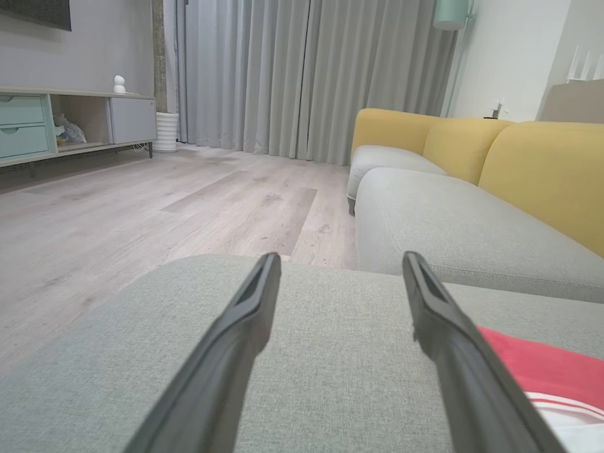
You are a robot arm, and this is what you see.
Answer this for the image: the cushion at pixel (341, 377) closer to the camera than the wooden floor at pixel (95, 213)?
Yes
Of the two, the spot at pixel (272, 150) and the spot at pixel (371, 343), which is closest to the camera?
The spot at pixel (371, 343)
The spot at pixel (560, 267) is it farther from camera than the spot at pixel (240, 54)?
No
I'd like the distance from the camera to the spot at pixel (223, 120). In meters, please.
3.68 m
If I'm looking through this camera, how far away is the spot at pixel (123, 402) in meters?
0.22 m
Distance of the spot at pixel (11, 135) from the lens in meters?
1.62 m
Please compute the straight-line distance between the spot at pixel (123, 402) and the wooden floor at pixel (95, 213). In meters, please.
1.55 m
